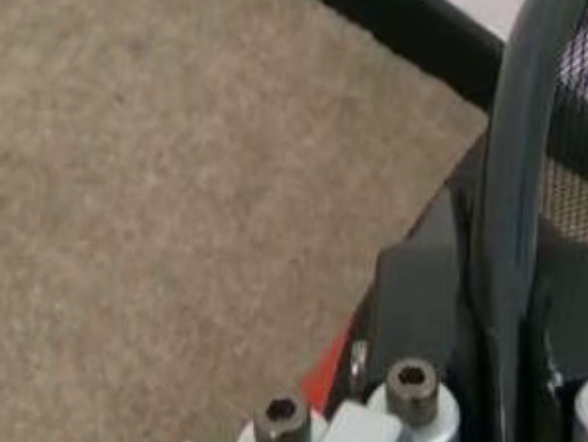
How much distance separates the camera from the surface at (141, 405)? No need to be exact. 34 cm.
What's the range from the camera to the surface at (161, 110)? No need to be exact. 39 cm.
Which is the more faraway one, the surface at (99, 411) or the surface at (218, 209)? The surface at (218, 209).
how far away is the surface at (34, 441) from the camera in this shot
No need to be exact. 32 cm.
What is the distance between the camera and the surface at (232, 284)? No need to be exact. 37 cm.
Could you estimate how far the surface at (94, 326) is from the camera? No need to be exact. 35 cm.
